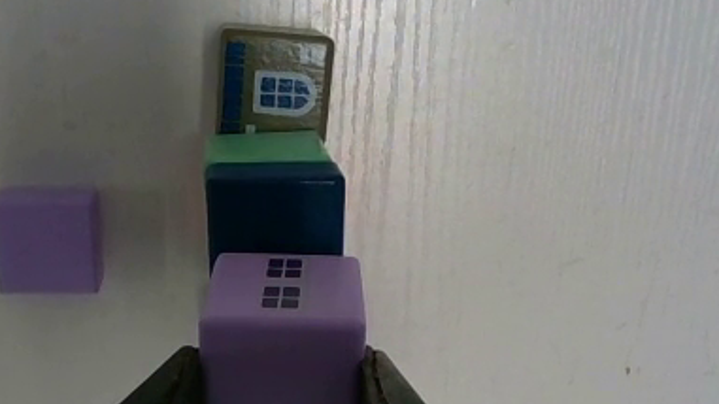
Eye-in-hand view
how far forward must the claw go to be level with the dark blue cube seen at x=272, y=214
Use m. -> 0.031
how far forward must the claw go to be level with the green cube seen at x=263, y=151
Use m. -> 0.053
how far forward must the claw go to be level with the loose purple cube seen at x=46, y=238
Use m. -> 0.065
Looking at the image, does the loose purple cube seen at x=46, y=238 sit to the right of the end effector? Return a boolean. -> False
